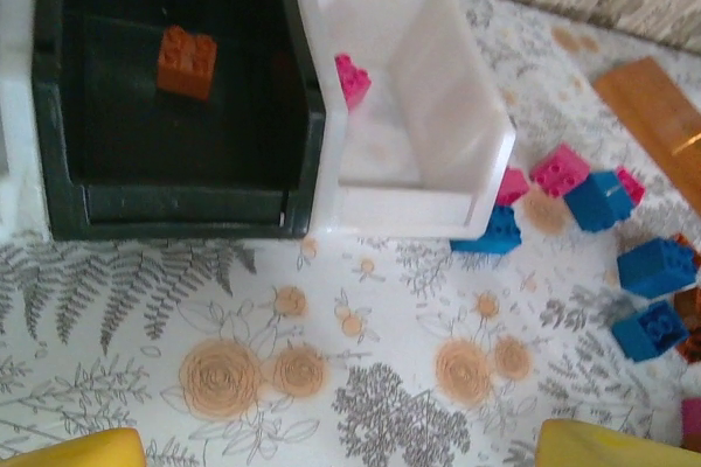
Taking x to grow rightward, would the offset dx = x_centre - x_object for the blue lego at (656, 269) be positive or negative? Negative
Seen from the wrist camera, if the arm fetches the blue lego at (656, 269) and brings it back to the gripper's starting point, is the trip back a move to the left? Yes
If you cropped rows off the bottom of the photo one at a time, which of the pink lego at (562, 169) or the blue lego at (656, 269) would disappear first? The blue lego
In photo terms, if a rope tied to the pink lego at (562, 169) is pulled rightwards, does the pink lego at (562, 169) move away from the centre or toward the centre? Away from the centre
